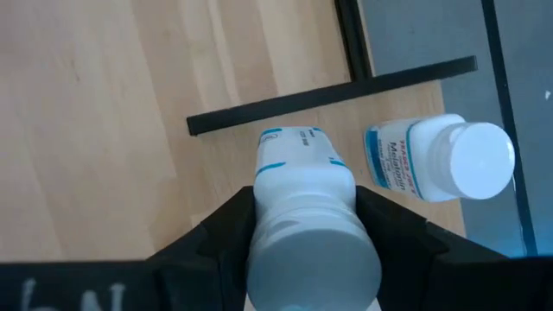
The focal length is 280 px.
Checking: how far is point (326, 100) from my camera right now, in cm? 17.6 cm
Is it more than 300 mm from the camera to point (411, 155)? nope
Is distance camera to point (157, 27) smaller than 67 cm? yep
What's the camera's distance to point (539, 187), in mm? 1425 mm
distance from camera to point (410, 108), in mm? 221 mm
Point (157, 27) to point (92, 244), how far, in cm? 26.0 cm
